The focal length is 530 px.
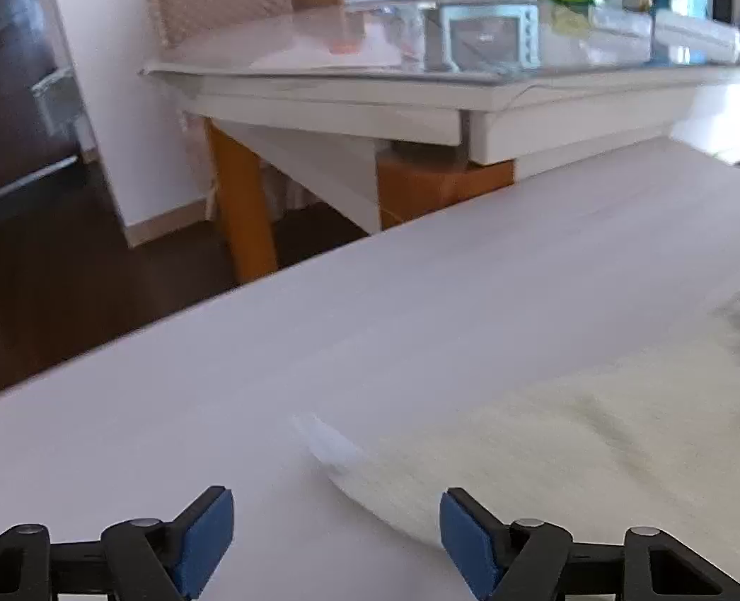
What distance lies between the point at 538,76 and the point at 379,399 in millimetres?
264

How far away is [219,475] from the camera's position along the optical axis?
203 millimetres

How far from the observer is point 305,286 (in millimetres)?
312

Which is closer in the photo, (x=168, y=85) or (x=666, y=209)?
(x=666, y=209)

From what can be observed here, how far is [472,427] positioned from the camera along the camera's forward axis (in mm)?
214

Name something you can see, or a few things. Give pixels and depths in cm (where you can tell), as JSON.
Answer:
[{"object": "white table", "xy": [405, 300], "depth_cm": 29.2}, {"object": "glass-topped dining table", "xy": [475, 52]}, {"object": "cream towel", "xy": [617, 441], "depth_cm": 19.8}, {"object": "small white label", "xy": [325, 441], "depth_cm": 21.5}]

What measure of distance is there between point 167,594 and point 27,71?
3.286m

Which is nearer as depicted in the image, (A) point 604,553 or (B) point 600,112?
(A) point 604,553

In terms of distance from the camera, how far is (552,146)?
15.62 inches

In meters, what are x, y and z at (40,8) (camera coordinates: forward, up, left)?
(2.198, 1.724, 1.769)

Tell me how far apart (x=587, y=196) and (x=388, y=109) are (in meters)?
0.165

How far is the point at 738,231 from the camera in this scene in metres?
0.335

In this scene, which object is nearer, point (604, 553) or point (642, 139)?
point (604, 553)

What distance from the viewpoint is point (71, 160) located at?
2.604m

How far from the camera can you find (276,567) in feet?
0.552

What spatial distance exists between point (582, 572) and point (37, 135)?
331.6 cm

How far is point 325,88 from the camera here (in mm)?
377

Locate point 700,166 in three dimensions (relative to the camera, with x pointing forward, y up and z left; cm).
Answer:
(43.4, 14.1, -32.3)
